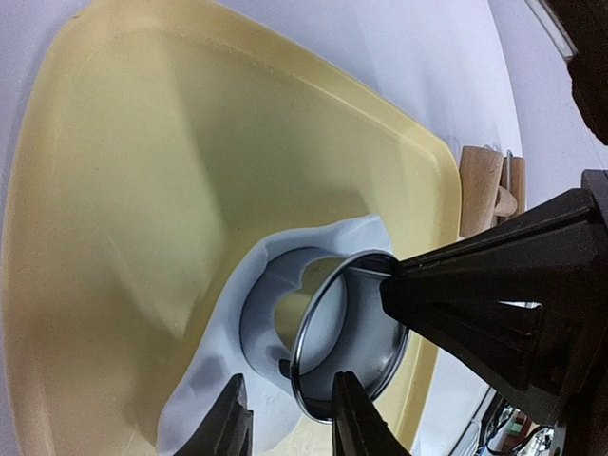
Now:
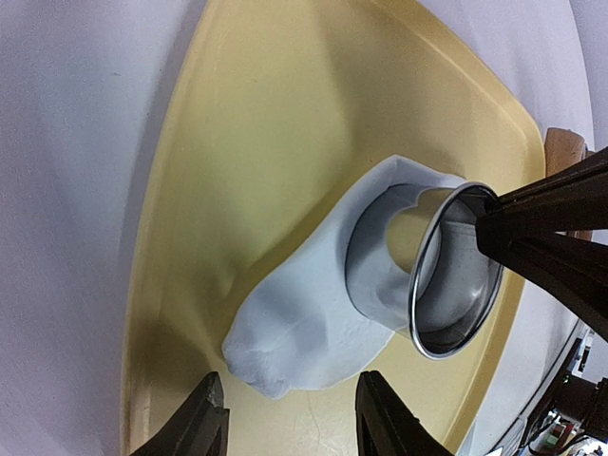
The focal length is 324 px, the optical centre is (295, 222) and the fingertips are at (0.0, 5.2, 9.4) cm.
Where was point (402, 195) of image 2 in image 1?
[284, 273]
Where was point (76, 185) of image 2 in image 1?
out of view
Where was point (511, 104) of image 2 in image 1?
[414, 130]
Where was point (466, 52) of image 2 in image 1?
[353, 85]
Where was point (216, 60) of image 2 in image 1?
[51, 158]
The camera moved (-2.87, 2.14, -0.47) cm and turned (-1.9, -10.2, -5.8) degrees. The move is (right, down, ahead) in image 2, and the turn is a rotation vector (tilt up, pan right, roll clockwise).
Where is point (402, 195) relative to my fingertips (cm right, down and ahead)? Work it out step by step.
Same point in image 1: (284, 273)
Lens distortion: small
Without the rotation = (284, 273) rotated by (1.9, 10.2, 5.8) degrees = (337, 264)
Shift in y = 264 - 195 = 69 px
Pixels from centre = 264 - 222 = 42 px
Depth = (focal length * move down - pixels from centre * move ahead) / shift = (324 * 2.14 - 42 * (-0.47)) / 69 = (693.36 - (-19.74)) / 69 = 713.1 / 69 = 10.3 cm
Right of the camera = (x - centre x) * depth / focal length = (402 - 295) * 10.3 / 324 = 3.4 cm
Down from the camera = (y - centre y) * depth / focal length = (195 - 222) * 10.3 / 324 = -0.9 cm
From the fingertips = (right, down, depth) - fingertips = (3.4, -0.9, 10.3) - (0.0, 5.2, 9.4) = (3.4, -6.1, 0.9) cm
Is that point where the fingertips would close? no
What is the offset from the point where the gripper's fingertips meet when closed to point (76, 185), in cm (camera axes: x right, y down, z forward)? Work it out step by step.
Same point in image 1: out of view, so can't triangulate
Estimated depth: about 7.5 cm
Right of the camera: about -6.0 cm
Down from the camera: about -1.0 cm
From the fingertips = (right, down, depth) - fingertips = (-6.0, -1.0, 7.5) - (0.0, 5.2, 9.4) = (-6.0, -6.2, -1.9) cm
Is that point where the fingertips would close? no
